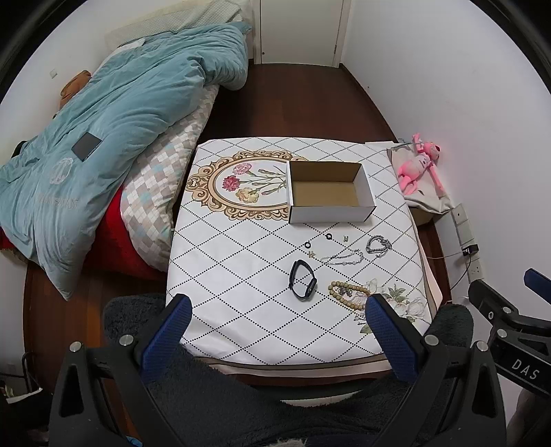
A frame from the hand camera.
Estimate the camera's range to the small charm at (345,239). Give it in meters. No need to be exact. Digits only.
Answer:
0.43
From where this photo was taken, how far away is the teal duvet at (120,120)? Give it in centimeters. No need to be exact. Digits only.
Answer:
37
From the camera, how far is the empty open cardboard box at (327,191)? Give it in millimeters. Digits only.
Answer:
484
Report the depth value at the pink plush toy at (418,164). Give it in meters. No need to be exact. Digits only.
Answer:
0.79
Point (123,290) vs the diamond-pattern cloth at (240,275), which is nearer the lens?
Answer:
diamond-pattern cloth at (240,275)
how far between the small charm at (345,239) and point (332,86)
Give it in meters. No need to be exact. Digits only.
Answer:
1.76
